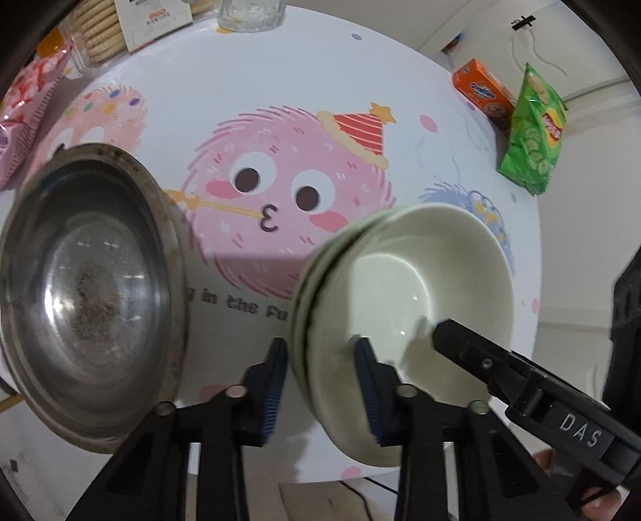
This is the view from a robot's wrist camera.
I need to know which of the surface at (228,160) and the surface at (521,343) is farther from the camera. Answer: the surface at (521,343)
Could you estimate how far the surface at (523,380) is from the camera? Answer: 2.5 inches
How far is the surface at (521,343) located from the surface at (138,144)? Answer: 19.1 inches
